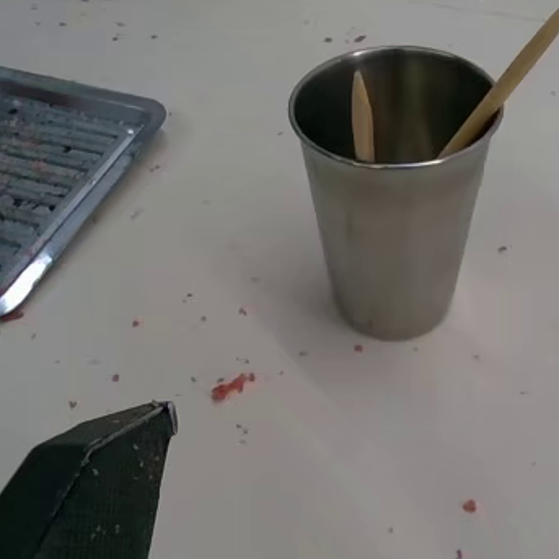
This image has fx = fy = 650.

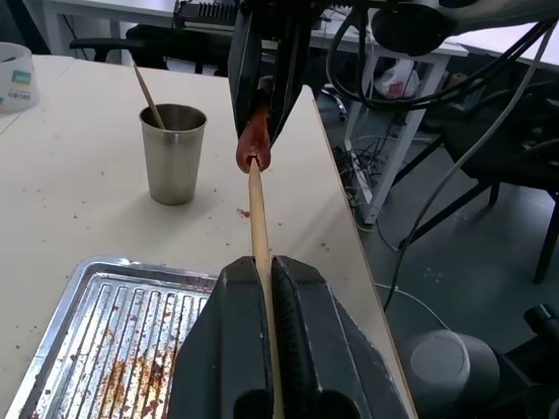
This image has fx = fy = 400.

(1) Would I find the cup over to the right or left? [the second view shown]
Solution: Left.
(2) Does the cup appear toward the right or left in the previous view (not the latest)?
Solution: Right.
